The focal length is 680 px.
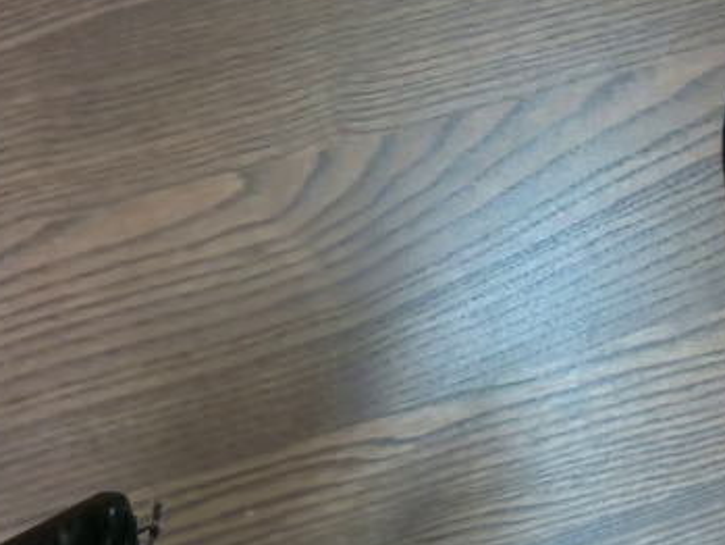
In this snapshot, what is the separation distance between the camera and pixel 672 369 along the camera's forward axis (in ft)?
0.936

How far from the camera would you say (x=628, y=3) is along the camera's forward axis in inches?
12.16

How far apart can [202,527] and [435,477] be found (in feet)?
0.331

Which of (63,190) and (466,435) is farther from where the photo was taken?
(63,190)

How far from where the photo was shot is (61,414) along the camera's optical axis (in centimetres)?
30.9

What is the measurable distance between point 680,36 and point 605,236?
104 mm

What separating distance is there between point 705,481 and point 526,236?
0.136 metres

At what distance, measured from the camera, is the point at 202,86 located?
323 mm

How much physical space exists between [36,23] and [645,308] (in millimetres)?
304

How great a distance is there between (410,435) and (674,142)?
18.1 cm

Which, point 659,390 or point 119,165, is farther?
point 119,165

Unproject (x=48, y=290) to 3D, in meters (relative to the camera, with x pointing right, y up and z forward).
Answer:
(-0.134, -0.008, 0.317)

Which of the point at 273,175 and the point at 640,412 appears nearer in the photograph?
the point at 640,412

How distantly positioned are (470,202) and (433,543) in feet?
0.495

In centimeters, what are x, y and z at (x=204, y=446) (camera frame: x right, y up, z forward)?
(-6.6, -7.5, 30.2)

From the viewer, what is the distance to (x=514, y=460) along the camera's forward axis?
0.288m

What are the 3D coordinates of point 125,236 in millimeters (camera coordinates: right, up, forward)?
(-102, 15, 317)

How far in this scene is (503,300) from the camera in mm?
297

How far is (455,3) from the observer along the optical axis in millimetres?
317

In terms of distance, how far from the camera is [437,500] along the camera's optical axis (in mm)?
289

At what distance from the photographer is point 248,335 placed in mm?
306
